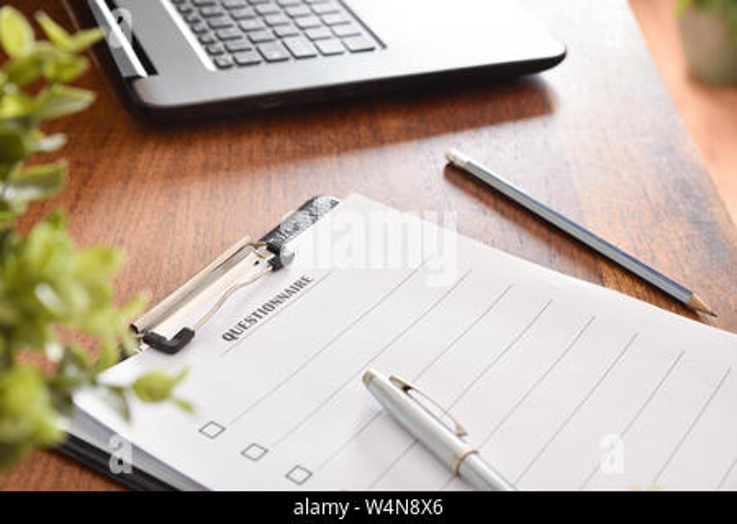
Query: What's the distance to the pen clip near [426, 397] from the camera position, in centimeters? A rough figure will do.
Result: Roughly 55 cm from the viewpoint.
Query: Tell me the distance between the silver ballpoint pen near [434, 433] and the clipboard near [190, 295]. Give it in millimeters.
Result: Straight line: 146 mm.
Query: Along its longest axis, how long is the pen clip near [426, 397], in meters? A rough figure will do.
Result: It's about 0.04 m long.
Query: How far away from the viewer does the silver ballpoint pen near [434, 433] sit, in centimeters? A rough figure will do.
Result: Close to 53 cm.
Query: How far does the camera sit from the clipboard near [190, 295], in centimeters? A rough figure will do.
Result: That's 60 cm.
